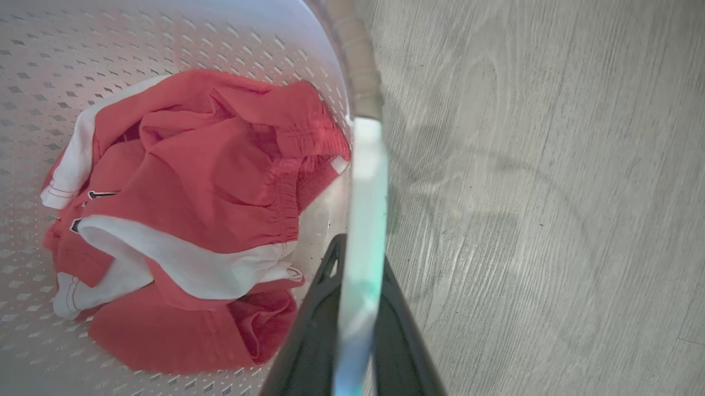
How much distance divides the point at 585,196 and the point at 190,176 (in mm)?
324

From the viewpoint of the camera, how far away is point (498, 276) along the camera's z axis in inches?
9.93

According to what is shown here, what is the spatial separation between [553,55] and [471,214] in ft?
0.53

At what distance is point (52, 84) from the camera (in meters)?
0.19

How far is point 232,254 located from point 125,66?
6.11 inches

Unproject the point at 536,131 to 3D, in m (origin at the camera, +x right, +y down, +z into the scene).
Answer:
(0.169, -0.058, 0.244)

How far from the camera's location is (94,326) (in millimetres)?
183

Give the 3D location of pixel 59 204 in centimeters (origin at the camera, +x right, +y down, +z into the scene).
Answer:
(-22.2, 0.7, 19.8)

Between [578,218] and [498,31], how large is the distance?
0.19m

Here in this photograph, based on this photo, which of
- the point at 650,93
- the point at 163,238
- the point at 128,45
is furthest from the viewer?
the point at 650,93

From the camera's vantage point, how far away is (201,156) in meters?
0.17

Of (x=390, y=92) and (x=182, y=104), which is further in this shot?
(x=390, y=92)

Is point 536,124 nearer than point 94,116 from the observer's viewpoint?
No

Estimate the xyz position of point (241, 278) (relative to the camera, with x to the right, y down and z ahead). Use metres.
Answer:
(-0.069, 0.052, 0.171)

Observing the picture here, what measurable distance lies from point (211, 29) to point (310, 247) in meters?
0.16

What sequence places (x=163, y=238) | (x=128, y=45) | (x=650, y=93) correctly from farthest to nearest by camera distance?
(x=650, y=93) > (x=128, y=45) > (x=163, y=238)

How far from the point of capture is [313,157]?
19.1cm

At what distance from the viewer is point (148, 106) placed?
0.18 m

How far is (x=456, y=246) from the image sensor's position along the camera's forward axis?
25.5 centimetres

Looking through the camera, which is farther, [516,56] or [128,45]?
[516,56]

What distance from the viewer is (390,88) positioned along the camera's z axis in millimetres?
256

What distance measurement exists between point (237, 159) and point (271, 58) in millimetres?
66

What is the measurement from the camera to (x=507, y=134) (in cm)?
24.6
